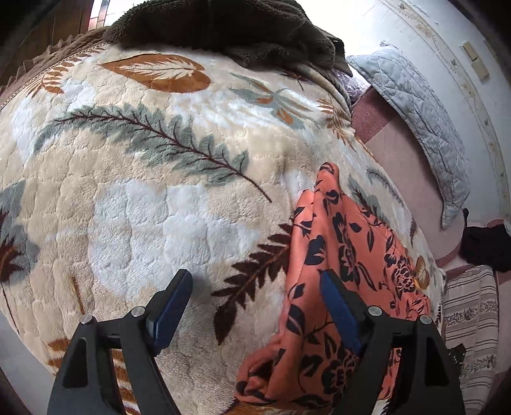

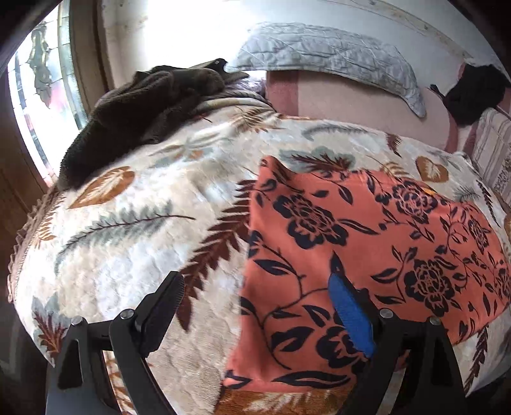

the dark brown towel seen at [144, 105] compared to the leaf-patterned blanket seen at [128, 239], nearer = The leaf-patterned blanket.
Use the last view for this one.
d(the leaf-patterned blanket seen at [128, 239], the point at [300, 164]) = 28.6 cm.
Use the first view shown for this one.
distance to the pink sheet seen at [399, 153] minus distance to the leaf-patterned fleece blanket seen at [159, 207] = 32.5 cm.
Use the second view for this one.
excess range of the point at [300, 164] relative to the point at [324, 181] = 7.5 cm.
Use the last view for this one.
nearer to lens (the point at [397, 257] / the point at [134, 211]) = The point at [397, 257].
